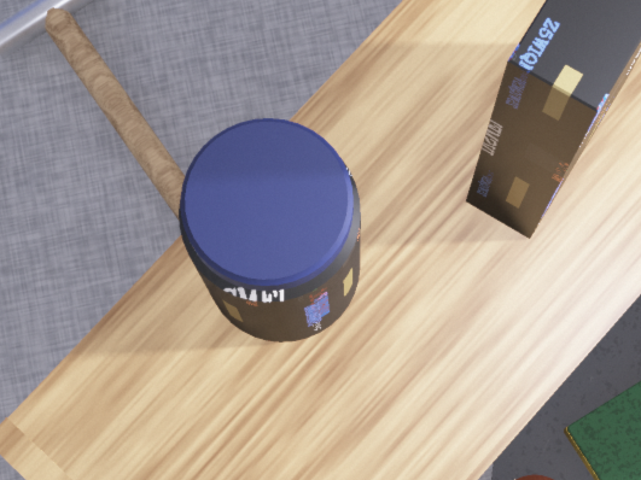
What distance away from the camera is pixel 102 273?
3.738ft

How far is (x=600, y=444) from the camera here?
3.511ft

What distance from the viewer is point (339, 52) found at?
46.31 inches

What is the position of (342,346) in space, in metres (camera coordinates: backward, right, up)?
(-0.651, 0.010, -0.049)

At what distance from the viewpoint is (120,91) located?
115.0 centimetres

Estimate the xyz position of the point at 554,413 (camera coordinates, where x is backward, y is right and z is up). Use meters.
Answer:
(-1.102, 0.183, -0.136)

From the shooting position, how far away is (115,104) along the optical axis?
114.4cm

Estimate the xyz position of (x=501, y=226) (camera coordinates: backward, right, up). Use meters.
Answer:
(-0.662, 0.085, 0.007)

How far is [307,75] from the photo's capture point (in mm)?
1173

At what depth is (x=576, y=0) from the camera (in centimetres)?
48.3

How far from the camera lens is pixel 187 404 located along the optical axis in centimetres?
64.7

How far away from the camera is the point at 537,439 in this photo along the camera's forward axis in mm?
1098
